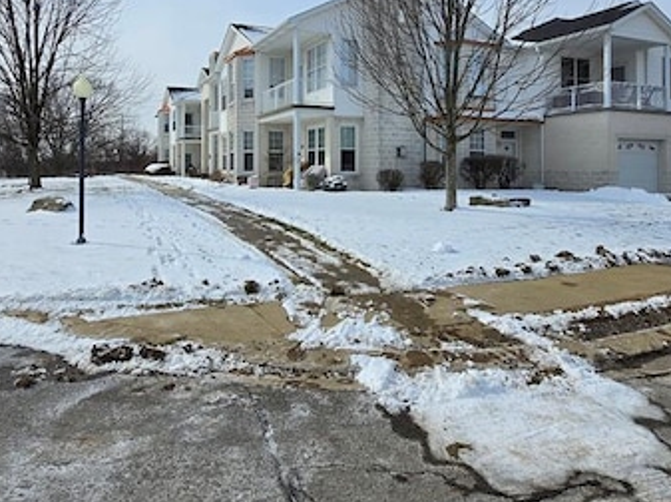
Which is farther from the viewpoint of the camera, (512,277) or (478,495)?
(512,277)

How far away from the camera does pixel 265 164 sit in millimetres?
24660

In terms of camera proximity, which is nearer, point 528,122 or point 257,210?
point 257,210

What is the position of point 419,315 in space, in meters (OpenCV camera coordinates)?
(0.83, 0.61, 6.08)

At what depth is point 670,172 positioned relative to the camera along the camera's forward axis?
2292 centimetres

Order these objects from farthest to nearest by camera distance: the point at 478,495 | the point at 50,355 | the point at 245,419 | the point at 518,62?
the point at 518,62
the point at 50,355
the point at 245,419
the point at 478,495

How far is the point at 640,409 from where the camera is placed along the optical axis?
13.5 ft

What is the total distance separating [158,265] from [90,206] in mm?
7010

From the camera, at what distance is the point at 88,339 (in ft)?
16.6

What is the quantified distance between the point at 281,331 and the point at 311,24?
17.1 meters

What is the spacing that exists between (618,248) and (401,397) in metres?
6.92

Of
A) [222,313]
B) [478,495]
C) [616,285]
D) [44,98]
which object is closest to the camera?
[478,495]

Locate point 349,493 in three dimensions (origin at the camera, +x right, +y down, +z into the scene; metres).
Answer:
(0.06, 1.17, 3.06)

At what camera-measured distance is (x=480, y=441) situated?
11.9 ft

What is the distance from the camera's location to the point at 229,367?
4.61 metres

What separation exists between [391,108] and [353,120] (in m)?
1.41

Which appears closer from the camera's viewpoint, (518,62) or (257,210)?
(257,210)

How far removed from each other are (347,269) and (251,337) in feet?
9.42

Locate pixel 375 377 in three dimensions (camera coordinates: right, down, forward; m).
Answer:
(0.28, 0.90, 4.46)

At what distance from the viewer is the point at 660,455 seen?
3.53 meters

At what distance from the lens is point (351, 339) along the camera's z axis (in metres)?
5.32

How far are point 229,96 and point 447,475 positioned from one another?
2513 cm

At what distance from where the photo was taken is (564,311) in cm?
631
